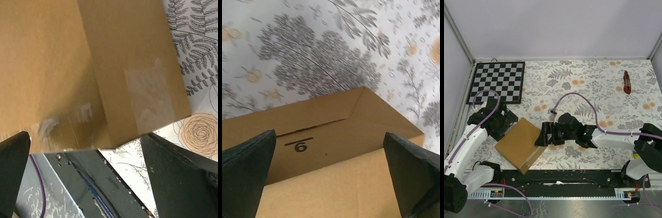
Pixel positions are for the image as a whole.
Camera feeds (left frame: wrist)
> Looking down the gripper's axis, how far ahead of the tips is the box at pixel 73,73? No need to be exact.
1 cm.
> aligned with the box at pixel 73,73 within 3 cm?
No.
